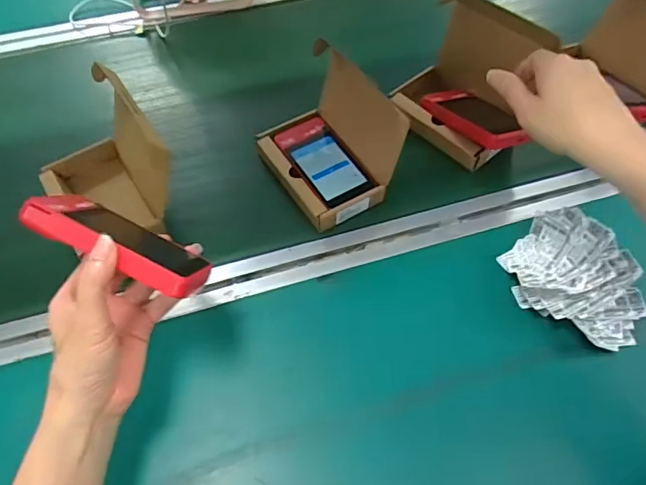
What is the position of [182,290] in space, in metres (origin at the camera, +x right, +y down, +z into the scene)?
(-0.092, 0.032, 0.332)

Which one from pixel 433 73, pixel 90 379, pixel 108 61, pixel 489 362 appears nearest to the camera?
pixel 90 379

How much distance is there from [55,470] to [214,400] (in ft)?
0.478

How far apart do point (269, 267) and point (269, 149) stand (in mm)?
133

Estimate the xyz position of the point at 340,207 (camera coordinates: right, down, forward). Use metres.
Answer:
(0.018, -0.035, 0.504)

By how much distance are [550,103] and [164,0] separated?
23.75 inches

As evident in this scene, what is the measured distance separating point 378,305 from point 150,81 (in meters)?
0.490

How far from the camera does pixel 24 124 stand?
70.5cm

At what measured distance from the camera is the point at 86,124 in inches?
28.94

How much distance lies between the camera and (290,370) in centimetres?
47.6

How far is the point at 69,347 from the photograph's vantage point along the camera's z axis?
1.039 ft

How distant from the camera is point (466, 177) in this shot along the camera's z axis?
22.76 inches

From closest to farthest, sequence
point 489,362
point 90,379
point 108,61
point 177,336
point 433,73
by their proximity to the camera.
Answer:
point 90,379 < point 177,336 < point 489,362 < point 433,73 < point 108,61

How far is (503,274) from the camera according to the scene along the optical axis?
0.493 meters

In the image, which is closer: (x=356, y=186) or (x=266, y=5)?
(x=356, y=186)

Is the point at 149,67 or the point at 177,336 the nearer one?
the point at 177,336

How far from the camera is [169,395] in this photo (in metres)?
0.415

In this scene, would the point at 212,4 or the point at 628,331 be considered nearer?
the point at 628,331

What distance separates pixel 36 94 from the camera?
709mm

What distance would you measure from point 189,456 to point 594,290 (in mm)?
362

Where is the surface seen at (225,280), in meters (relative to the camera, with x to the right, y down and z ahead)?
(-0.094, 0.037, 0.489)

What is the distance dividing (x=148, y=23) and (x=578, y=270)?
25.31 inches

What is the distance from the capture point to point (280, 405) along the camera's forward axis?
1.527ft
